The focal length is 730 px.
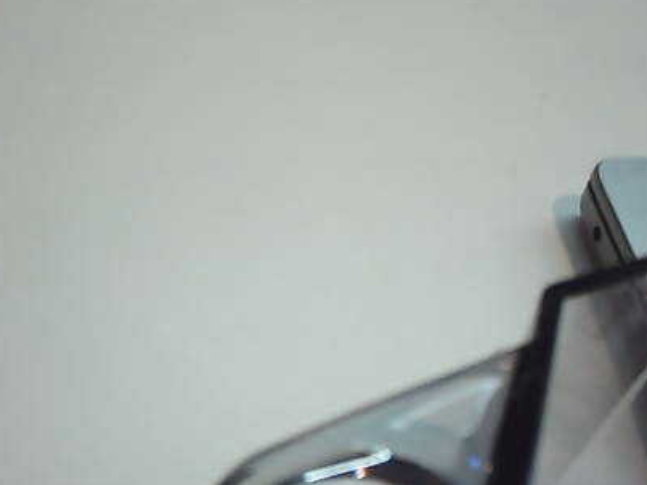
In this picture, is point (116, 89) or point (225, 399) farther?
point (116, 89)

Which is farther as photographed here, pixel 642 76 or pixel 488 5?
pixel 488 5

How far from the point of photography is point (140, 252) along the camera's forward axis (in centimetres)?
21.8

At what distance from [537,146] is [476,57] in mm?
57

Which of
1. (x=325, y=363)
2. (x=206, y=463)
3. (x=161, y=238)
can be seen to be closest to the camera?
(x=206, y=463)

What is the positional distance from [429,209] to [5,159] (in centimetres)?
14.1

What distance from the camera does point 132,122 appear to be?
0.256 meters

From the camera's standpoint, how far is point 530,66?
0.302 meters

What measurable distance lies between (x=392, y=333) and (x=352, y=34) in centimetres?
15.0

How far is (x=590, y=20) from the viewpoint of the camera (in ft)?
1.082

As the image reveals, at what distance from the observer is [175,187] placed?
0.237 metres

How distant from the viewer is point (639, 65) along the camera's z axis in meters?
0.309

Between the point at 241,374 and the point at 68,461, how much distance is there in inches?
1.86

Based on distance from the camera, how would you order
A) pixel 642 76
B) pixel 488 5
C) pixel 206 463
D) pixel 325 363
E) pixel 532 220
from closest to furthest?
pixel 206 463, pixel 325 363, pixel 532 220, pixel 642 76, pixel 488 5

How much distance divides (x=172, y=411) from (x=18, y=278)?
63mm

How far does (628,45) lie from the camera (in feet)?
1.043

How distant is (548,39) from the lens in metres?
0.316

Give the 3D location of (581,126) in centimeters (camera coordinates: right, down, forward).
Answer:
(9.7, -4.4, 27.8)

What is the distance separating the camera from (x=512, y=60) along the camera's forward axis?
304mm

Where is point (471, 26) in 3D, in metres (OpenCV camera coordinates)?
(0.064, -0.093, 0.318)

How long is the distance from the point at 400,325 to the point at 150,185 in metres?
0.094

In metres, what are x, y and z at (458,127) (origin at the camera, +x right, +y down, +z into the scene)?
(0.050, -0.042, 0.271)

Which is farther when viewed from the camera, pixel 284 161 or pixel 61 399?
pixel 284 161
